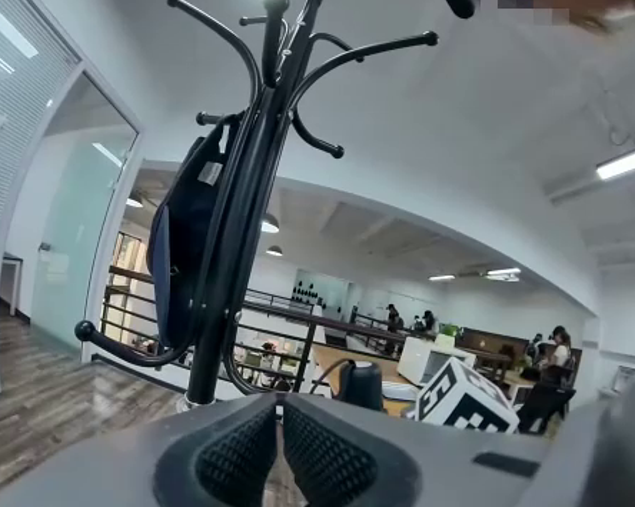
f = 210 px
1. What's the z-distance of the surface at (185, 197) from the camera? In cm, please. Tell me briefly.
Approximately 21.1 cm.
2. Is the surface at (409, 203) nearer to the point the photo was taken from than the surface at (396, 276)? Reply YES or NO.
YES
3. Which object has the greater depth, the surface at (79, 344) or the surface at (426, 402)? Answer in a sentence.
The surface at (79, 344) is the more distant one.
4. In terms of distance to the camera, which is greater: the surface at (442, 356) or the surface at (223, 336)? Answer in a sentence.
It's the surface at (442, 356).
